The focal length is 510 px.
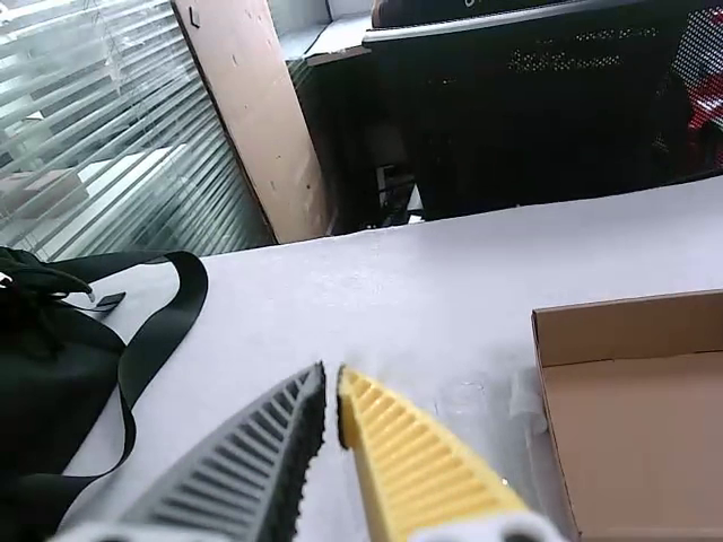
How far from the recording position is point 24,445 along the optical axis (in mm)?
391

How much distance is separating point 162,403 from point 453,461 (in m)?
0.401

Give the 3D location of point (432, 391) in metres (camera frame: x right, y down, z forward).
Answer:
(0.061, 0.095, 0.395)

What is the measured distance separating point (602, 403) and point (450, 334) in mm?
132

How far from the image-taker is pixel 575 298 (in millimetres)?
441

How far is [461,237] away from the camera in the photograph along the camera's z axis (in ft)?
1.787

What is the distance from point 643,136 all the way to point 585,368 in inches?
15.57

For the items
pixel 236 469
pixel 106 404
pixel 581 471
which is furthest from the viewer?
pixel 106 404

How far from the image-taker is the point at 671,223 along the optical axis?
0.493 meters

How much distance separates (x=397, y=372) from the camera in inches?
16.50

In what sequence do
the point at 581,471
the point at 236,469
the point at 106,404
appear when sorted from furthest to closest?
the point at 106,404
the point at 581,471
the point at 236,469

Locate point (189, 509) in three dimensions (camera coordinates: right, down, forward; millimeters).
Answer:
(-27, 39, 84)

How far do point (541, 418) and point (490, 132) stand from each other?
418 mm

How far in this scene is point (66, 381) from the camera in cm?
42.6

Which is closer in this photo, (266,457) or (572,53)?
(266,457)

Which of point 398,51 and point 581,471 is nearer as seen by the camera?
point 581,471

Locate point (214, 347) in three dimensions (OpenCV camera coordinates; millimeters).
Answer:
(-133, 76, 491)

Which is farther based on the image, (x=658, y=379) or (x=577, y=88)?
(x=577, y=88)

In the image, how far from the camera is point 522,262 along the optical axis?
49.3cm

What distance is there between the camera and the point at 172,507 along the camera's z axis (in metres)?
0.084

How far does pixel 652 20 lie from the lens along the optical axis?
527 mm

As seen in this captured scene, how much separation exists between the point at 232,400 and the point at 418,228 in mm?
278

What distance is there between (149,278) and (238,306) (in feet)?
0.487
